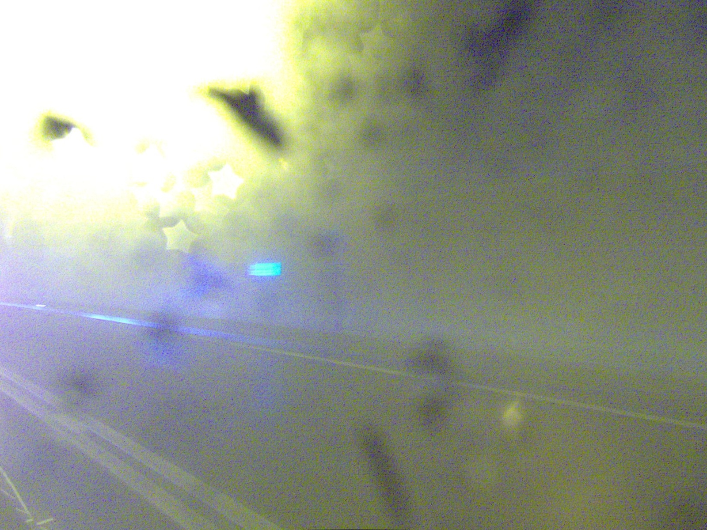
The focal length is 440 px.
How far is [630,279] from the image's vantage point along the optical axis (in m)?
5.70

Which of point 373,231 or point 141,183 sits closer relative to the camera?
point 373,231

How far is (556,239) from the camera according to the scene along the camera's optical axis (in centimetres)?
635

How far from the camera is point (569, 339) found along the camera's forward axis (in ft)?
20.0

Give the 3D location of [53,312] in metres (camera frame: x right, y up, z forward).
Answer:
(-10.72, -1.66, 15.91)

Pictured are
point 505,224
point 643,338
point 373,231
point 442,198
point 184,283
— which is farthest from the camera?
point 184,283

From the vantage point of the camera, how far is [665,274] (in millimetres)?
5453

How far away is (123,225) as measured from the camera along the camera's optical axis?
16.1 meters

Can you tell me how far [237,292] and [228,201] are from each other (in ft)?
7.78

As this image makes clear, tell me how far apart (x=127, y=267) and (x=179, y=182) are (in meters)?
4.82

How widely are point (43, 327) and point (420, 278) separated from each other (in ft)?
33.7

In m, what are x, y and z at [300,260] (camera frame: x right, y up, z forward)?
(-1.18, 0.09, 9.94)

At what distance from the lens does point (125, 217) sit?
51.6ft

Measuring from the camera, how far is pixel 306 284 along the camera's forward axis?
32.1 feet

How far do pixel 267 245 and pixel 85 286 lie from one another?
38.4ft

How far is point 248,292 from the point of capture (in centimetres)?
1117

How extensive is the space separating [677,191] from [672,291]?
1.19 meters

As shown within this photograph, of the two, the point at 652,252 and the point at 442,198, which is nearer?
the point at 652,252

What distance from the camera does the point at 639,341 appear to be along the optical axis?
551 cm

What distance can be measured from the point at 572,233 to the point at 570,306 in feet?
3.27

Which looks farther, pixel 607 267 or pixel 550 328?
pixel 550 328

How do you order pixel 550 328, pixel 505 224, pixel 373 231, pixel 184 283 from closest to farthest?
pixel 550 328 < pixel 505 224 < pixel 373 231 < pixel 184 283

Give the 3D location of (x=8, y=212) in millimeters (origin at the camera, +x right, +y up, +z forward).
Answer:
(-18111, 2666, 23401)
